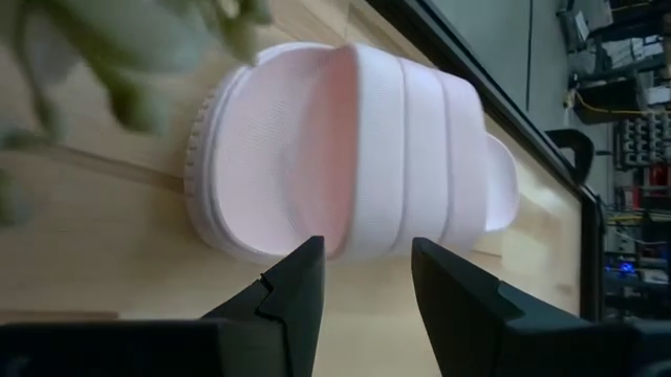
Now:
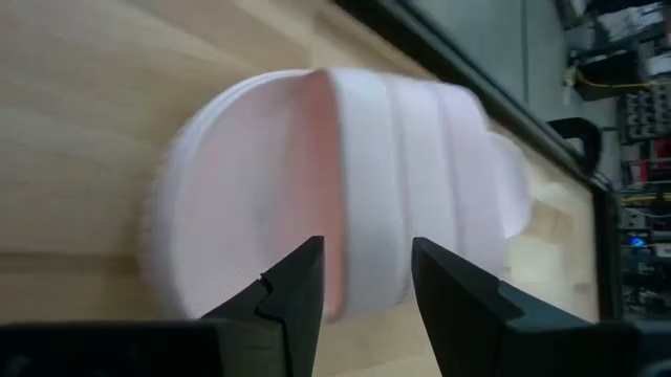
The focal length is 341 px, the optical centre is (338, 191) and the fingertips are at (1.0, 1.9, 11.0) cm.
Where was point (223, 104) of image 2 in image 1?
[259, 62]
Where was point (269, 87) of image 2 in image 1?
[300, 54]
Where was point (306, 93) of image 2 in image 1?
[331, 65]
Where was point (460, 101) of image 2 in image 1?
[461, 89]
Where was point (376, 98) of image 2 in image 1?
[392, 76]
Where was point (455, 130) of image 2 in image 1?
[454, 115]
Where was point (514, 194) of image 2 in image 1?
[503, 188]
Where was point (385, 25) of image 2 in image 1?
[407, 22]
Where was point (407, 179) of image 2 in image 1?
[409, 152]
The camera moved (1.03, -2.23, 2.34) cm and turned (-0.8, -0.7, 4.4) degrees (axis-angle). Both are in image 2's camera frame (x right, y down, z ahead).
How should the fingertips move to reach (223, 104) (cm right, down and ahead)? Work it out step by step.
Same point in image 1: (259, 62)
Lens distortion: small
Without the rotation = (259, 62) rotated by (0.8, 0.7, -4.4) degrees = (253, 63)
Parallax in y = 63 - 104 = -41 px
Pixels from centre = 63 - 191 = -128 px
Depth = (focal length * move down - pixels from centre * move ahead) / parallax = (341 * (-2.23) - (-128) * 2.34) / (-41) = (-760.43 - (-299.52)) / (-41) = -460.91 / (-41) = 11.2 cm
Right of the camera = (x - centre x) * depth / focal length = (223 - 338) * 11.2 / 341 = -3.8 cm
Down from the camera = (y - centre y) * depth / focal length = (104 - 191) * 11.2 / 341 = -2.9 cm
From the fingertips = (right, down, depth) - fingertips = (-3.8, -2.9, 11.2) - (1.0, 1.9, 11.0) = (-4.8, -4.8, 0.2) cm
If I closed now, would that point be between the fingertips? no
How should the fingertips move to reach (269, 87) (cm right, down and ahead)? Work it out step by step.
Same point in image 1: (300, 54)
Lens distortion: small
Without the rotation = (300, 54) rotated by (0.8, 0.7, -4.4) degrees = (293, 52)
Parallax in y = 52 - 87 = -35 px
Pixels from centre = 52 - 191 = -139 px
Depth = (focal length * move down - pixels from centre * move ahead) / parallax = (341 * (-2.23) - (-139) * 2.34) / (-35) = (-760.43 - (-325.26)) / (-35) = -435.17 / (-35) = 12.4 cm
Right of the camera = (x - centre x) * depth / focal length = (269 - 338) * 12.4 / 341 = -2.5 cm
Down from the camera = (y - centre y) * depth / focal length = (87 - 191) * 12.4 / 341 = -3.8 cm
From the fingertips = (right, down, depth) - fingertips = (-2.5, -3.8, 12.4) - (1.0, 1.9, 11.0) = (-3.5, -5.7, 1.4) cm
If I closed now, would that point be between the fingertips? no
